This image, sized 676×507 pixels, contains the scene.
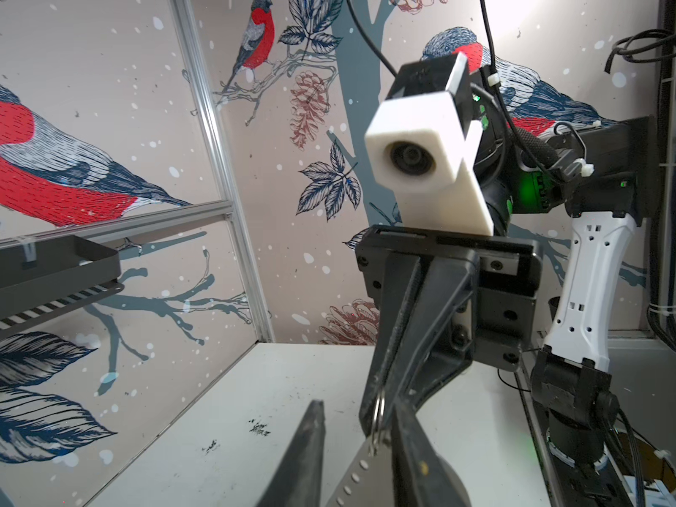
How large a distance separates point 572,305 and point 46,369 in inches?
32.86

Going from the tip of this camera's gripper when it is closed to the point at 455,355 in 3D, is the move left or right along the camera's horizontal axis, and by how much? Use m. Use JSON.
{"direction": "right", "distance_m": 0.060}

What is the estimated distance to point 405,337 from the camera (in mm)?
127

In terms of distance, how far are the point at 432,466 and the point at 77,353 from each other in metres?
0.717

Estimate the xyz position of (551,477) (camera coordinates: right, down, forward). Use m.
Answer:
(0.291, 0.284, 0.375)

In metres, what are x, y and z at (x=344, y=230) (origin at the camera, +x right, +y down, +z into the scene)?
(0.020, -0.058, 0.771)

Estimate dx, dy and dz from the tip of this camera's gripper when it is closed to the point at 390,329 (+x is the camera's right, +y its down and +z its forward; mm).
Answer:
(20, -16, 38)

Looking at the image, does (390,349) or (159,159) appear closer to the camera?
(390,349)

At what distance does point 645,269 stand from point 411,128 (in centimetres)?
76.8

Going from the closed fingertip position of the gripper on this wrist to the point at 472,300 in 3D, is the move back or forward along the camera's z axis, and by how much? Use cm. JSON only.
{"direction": "forward", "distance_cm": 4.7}

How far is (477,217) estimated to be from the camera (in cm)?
14.3

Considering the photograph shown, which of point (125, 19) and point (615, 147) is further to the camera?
point (125, 19)

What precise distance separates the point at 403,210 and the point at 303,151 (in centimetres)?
64.2

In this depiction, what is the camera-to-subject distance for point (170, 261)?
731mm

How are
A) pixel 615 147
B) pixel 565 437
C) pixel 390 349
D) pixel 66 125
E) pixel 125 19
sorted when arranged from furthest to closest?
pixel 125 19, pixel 66 125, pixel 565 437, pixel 615 147, pixel 390 349

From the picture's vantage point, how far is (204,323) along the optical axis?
2.641 ft

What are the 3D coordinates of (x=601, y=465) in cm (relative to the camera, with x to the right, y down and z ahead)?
(35.3, 26.5, 36.4)

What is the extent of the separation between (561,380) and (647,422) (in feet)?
0.714

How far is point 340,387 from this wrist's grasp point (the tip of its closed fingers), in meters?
0.602

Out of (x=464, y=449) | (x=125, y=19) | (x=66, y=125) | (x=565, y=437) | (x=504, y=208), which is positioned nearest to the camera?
(x=504, y=208)

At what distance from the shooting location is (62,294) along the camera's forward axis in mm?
420

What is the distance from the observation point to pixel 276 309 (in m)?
0.955

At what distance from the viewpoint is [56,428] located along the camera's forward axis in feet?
1.733

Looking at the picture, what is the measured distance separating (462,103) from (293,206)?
0.723 meters

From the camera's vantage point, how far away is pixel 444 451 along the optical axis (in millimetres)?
452

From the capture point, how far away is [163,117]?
733mm
